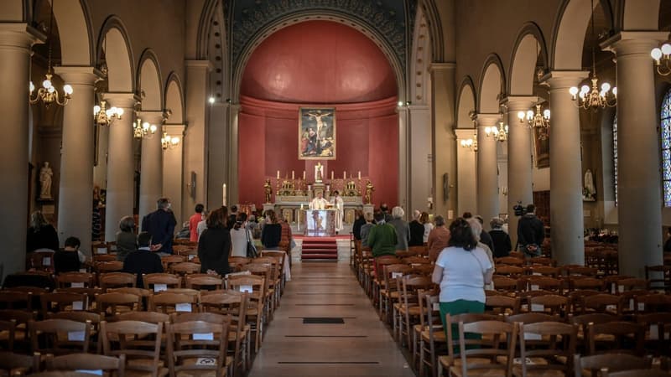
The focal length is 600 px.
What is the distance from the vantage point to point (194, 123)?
19.4 metres

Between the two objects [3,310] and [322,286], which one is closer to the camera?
[3,310]

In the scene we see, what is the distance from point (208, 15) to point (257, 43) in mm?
5719

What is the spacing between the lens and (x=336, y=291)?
13.4m

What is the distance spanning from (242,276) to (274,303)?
11.8 feet

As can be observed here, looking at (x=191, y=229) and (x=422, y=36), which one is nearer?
(x=191, y=229)

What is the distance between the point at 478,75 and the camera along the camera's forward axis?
55.0ft

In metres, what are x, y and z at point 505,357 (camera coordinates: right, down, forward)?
(1.57, 1.56, 5.56)

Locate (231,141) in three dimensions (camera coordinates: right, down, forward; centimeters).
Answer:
(-417, -191, 2420)

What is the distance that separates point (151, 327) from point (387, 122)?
26.0 meters

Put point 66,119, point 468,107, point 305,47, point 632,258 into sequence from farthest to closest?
point 305,47 > point 468,107 > point 66,119 > point 632,258

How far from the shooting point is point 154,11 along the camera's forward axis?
626 inches

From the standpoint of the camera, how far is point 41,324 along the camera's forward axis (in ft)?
13.6

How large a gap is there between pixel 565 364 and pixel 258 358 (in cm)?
377

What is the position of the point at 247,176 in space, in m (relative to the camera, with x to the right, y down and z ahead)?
(-4.29, -0.59, 29.12)

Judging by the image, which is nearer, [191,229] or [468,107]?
[191,229]

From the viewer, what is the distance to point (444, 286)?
561cm

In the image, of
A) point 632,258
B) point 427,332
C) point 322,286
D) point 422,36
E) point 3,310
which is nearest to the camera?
point 3,310

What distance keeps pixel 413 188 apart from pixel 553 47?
13.3 metres

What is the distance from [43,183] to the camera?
67.5ft

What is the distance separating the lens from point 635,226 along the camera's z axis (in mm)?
9305

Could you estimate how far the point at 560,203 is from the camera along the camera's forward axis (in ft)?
38.8

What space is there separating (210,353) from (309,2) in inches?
889
